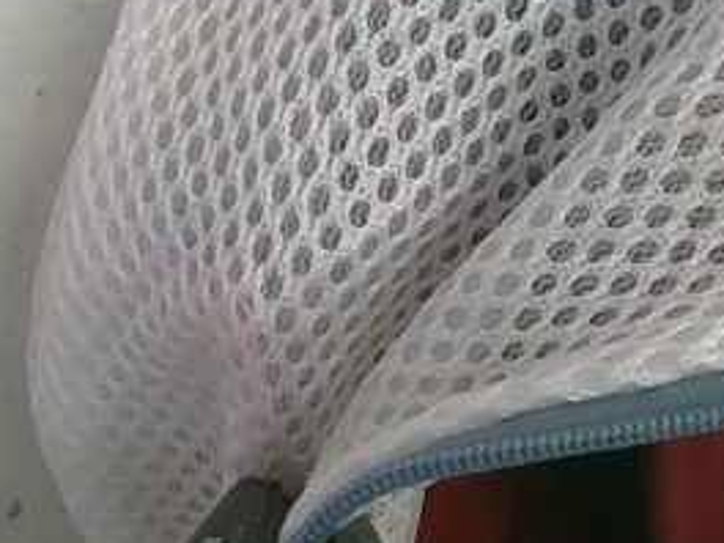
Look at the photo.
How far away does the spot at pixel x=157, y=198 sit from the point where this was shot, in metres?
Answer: 0.149 m, roughly.
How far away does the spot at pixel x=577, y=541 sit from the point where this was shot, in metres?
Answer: 0.164 m, roughly.
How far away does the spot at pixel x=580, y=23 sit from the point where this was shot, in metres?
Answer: 0.132 m, roughly.
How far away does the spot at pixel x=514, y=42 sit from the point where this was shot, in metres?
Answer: 0.133 m, roughly.
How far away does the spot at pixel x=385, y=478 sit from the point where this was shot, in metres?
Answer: 0.115 m, roughly.
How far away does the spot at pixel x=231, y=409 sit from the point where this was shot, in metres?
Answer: 0.145 m, roughly.
